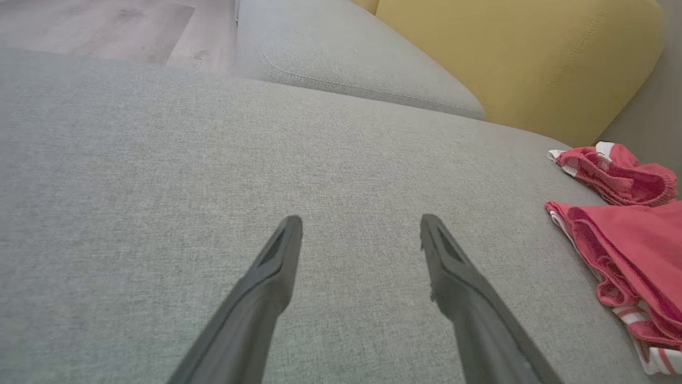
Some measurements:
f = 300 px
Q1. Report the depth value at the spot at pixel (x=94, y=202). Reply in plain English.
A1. The distance between the lens and the spot at pixel (x=94, y=202) is 6.4 in.

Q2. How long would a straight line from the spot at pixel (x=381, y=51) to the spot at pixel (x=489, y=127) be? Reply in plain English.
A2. In the real scene, the spot at pixel (x=381, y=51) and the spot at pixel (x=489, y=127) are separated by 14.0 in, point to point.

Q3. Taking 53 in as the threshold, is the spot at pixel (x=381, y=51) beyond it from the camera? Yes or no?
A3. no

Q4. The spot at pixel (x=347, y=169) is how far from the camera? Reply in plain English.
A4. Along the camera's viewing axis, the spot at pixel (x=347, y=169) is 9.5 in out.

